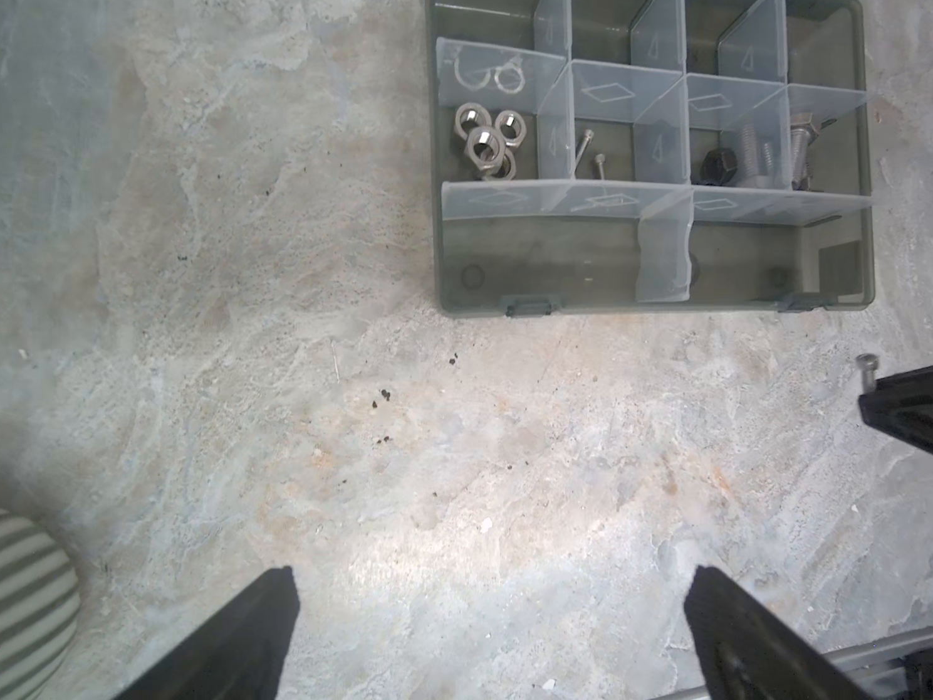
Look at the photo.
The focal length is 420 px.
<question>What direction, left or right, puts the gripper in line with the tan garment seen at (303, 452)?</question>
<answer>not in view</answer>
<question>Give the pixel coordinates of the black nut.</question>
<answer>(719, 162)</answer>
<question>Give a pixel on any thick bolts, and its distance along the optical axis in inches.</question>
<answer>(801, 148), 11.8 inches</answer>
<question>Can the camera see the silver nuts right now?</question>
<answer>yes</answer>
